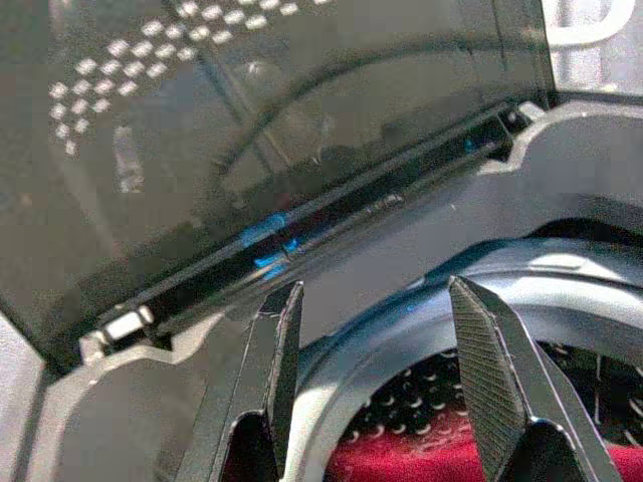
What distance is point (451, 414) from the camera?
46.2 cm

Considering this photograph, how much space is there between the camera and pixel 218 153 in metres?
0.318

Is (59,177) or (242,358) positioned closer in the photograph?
(242,358)

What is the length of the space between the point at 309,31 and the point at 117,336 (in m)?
0.272

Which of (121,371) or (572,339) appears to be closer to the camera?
(121,371)

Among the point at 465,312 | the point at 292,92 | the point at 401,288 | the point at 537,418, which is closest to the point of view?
the point at 537,418

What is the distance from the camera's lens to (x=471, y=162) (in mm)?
350

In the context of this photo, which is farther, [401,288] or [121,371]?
[401,288]

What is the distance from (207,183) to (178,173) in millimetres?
23

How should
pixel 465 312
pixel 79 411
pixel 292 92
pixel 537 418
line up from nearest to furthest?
pixel 537 418 → pixel 465 312 → pixel 79 411 → pixel 292 92

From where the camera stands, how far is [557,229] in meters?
0.387

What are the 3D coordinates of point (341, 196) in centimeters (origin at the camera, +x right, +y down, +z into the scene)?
(1.4, -3.5, 34.3)

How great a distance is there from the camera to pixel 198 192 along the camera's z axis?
32.3 cm

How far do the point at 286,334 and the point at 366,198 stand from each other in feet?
0.897

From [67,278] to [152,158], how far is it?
0.110 m

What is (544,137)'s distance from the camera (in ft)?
1.077

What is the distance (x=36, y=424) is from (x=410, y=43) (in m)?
0.381

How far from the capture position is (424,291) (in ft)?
1.454

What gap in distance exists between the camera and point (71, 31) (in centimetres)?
25.7

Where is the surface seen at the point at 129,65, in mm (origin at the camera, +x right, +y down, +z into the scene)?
(-132, -117, 275)

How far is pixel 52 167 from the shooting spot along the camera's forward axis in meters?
0.279

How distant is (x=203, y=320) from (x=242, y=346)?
25.7 cm

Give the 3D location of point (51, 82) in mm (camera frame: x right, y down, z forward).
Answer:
(-177, -100, 263)
